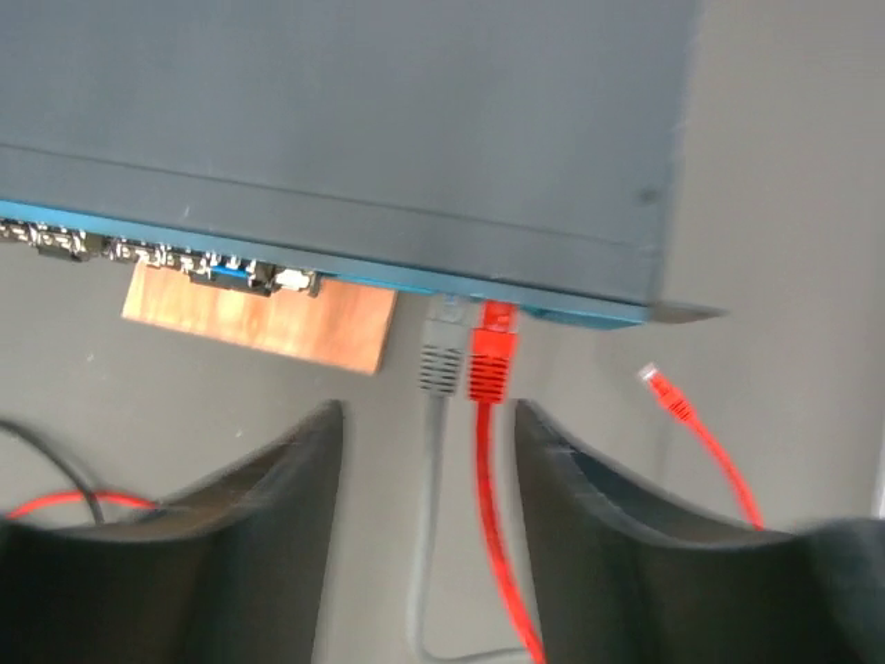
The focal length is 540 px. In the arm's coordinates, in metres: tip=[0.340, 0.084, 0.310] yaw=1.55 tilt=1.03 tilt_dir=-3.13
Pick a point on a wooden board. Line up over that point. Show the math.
Wooden board: at (336, 328)
Spot straight below the gripper: (433, 411)
Offset right in the image ≈ -0.095 m
Offset up in the image ≈ 0.072 m
Image right, in the arm's axes = (cos(yaw), sin(yaw)) = (cos(1.55), sin(1.55)) = (0.021, 1.000)
Image up, in the arm's axes = (-sin(yaw), cos(yaw)) = (-1.000, 0.021)
Move = offset right × image right + offset up × image up = -0.095 × (0.021, 1.000) + 0.072 × (-1.000, 0.021) = (-0.074, -0.093) m
Goal = tip + move = (0.340, 0.084) + (-0.074, -0.093) = (0.266, -0.009) m
Length of the move = √((-0.074)² + (-0.093)²) = 0.119 m
Already lined up (within 0.02 m)? 0.119 ≥ 0.02, so no
